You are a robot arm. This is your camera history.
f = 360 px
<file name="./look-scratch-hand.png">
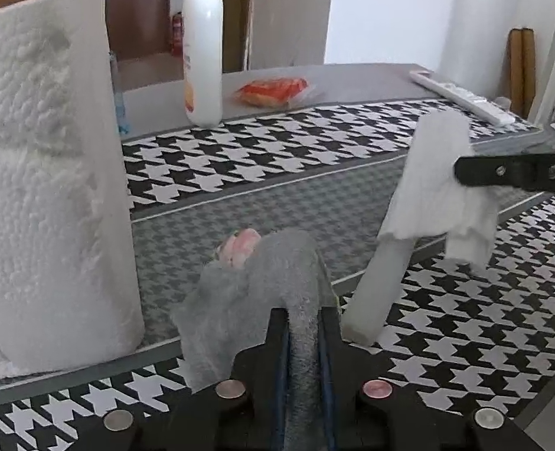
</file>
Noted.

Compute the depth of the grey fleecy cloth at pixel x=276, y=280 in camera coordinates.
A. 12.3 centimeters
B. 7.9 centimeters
A. 12.3 centimeters
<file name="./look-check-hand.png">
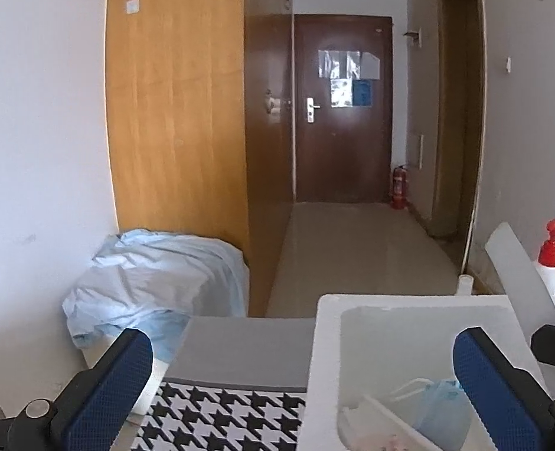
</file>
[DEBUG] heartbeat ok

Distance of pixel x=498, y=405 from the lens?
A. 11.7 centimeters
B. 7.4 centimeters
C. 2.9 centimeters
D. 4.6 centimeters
B. 7.4 centimeters
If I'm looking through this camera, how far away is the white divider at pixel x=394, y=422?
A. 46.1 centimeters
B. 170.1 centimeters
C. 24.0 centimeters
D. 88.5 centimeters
C. 24.0 centimeters
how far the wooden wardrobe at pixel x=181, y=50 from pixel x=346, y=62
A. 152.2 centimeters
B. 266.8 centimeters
B. 266.8 centimeters
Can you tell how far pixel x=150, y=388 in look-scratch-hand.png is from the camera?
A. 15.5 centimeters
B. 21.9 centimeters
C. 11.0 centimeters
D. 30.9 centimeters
A. 15.5 centimeters
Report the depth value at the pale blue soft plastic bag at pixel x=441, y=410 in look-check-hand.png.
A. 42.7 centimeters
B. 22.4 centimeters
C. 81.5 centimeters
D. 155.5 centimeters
B. 22.4 centimeters
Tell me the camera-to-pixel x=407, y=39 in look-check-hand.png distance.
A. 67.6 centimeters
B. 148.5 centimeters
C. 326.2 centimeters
C. 326.2 centimeters
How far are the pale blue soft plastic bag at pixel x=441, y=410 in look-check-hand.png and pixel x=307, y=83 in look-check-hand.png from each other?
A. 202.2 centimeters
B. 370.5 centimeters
B. 370.5 centimeters
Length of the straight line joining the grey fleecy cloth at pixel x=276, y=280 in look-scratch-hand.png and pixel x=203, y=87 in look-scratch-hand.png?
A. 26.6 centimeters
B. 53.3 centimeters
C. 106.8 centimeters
A. 26.6 centimeters
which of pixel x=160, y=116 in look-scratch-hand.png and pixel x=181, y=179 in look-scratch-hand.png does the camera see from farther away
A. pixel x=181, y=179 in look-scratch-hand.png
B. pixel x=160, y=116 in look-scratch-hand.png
B. pixel x=160, y=116 in look-scratch-hand.png
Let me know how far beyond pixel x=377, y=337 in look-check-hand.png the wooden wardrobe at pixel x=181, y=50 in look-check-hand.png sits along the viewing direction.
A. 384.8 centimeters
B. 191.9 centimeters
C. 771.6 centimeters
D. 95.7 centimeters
D. 95.7 centimeters
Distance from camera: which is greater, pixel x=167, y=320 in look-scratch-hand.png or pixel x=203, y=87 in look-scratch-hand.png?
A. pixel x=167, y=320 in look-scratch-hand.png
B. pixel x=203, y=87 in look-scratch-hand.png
B. pixel x=203, y=87 in look-scratch-hand.png
